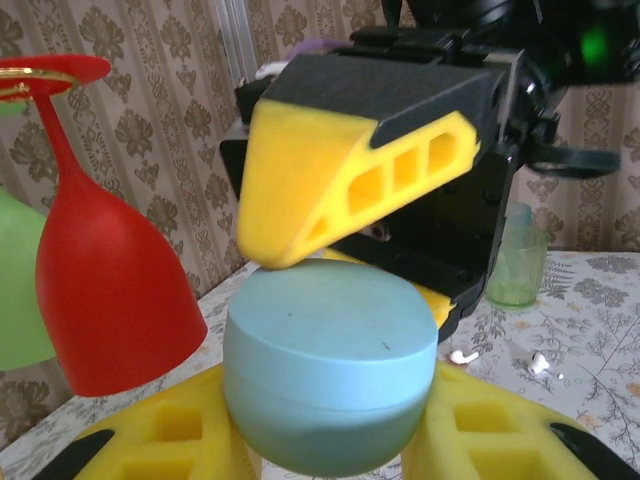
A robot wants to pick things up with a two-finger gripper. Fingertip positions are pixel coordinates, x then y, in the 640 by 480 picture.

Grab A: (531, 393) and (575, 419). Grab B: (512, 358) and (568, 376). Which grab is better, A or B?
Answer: B

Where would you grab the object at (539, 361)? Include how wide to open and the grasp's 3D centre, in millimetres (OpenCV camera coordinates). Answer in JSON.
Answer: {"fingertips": [[520, 357], [558, 376]], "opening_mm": 41, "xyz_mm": [224, 131, 400]}

